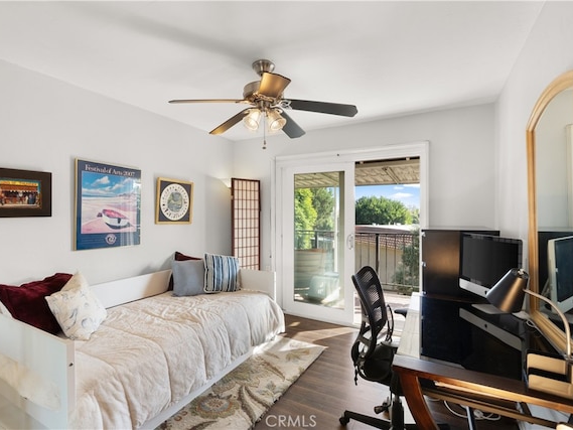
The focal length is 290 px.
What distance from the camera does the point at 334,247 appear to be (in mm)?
3868

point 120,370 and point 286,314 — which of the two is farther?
point 286,314

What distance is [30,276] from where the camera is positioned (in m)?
2.18

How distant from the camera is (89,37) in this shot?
5.88ft

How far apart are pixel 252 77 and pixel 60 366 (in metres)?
2.29

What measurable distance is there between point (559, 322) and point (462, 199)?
2.00m

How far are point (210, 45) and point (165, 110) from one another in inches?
58.5

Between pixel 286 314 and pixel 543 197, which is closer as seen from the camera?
pixel 543 197

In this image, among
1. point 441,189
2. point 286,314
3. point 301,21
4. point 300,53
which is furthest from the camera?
point 286,314

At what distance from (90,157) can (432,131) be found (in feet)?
11.6

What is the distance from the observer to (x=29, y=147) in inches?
85.7

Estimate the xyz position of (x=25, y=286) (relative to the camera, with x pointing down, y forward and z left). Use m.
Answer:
(0.51, 1.98, 1.87)

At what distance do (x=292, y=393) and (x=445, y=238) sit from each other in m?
1.81

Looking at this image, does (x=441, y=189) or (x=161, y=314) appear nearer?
(x=161, y=314)

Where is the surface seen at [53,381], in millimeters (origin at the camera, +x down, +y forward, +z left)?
(819, 1369, 1149)

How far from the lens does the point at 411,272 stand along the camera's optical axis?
532 cm

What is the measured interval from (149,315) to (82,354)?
68 cm

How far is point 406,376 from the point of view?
44.1 inches

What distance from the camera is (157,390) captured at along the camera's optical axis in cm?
176

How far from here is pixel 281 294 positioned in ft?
13.8

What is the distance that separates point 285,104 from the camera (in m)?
2.04

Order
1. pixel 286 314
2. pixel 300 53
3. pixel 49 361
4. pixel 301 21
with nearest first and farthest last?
1. pixel 49 361
2. pixel 301 21
3. pixel 300 53
4. pixel 286 314

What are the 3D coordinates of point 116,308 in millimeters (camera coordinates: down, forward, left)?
(846, 2532, 1542)
